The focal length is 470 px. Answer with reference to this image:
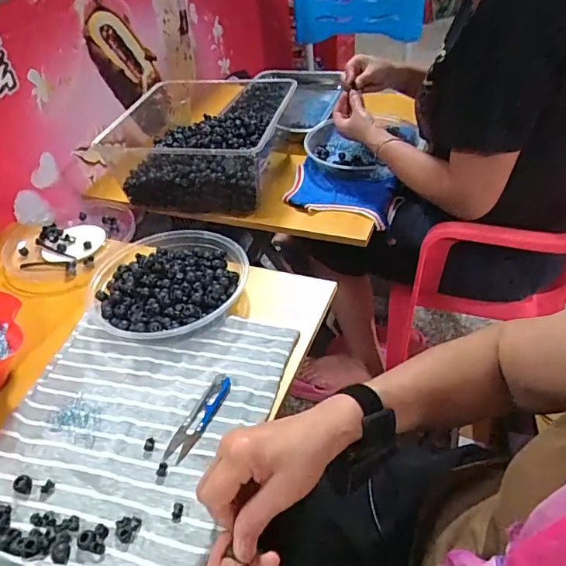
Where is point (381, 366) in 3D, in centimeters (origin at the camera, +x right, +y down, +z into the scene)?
(23.1, 19.7, 110.7)

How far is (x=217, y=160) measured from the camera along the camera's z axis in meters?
0.802

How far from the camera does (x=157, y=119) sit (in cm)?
110.4

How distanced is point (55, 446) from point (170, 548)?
0.169 metres

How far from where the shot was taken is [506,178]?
2.243 ft

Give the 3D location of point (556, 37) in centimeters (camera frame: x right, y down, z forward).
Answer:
(37.1, -33.3, 63.8)

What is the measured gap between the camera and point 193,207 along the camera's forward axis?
858 millimetres

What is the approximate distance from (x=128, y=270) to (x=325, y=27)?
3.989 ft

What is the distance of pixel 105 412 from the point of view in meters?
0.503

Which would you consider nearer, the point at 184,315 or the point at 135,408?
the point at 135,408

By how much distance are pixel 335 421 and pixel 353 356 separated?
729 millimetres

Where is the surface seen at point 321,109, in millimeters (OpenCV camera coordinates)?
(96, -436, 1180)

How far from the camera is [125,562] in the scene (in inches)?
15.36

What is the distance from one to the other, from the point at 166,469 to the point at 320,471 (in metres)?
0.162

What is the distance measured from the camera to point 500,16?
62.2cm

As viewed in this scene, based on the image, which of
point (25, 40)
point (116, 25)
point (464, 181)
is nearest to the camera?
point (464, 181)

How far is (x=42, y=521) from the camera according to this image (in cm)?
42.0

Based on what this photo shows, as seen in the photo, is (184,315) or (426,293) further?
(426,293)

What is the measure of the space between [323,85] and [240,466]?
1124mm

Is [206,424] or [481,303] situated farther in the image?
[481,303]

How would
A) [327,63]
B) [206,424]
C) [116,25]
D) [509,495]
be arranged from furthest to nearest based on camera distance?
[327,63] → [116,25] → [206,424] → [509,495]

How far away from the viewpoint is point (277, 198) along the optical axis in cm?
88.4

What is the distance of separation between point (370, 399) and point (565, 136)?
0.546m
